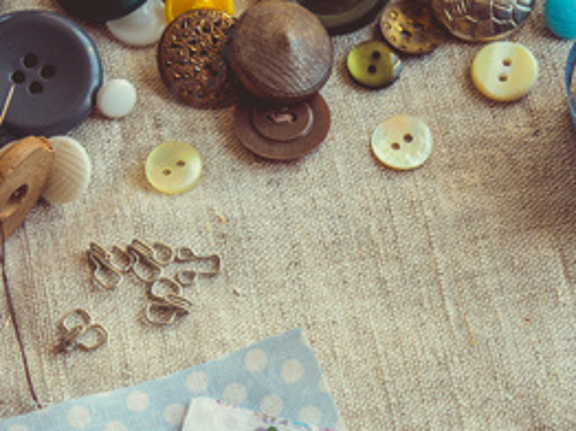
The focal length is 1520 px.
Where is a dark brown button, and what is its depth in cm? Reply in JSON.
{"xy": [280, 51], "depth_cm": 29.6}
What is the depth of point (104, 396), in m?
0.290
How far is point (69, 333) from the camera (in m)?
0.293
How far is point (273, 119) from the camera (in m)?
0.303
